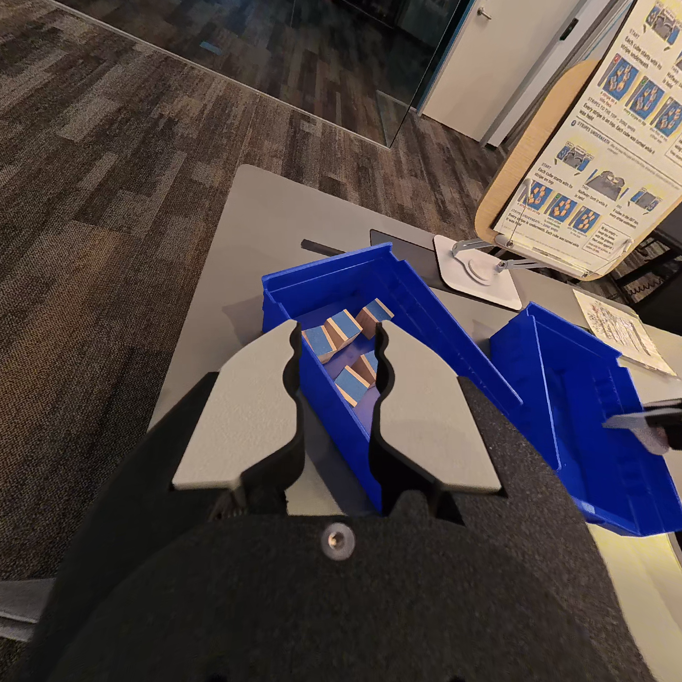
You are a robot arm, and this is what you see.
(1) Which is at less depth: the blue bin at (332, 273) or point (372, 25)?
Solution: The blue bin at (332, 273).
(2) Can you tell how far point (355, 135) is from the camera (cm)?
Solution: Approx. 250.0 cm.
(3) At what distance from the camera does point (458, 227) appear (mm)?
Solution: Approx. 2329 mm.
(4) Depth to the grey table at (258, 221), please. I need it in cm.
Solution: Approx. 48.3 cm.
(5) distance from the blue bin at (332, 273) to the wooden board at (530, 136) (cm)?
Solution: Approx. 34.1 cm.
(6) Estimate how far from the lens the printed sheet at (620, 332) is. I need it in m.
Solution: Approx. 0.799 m.
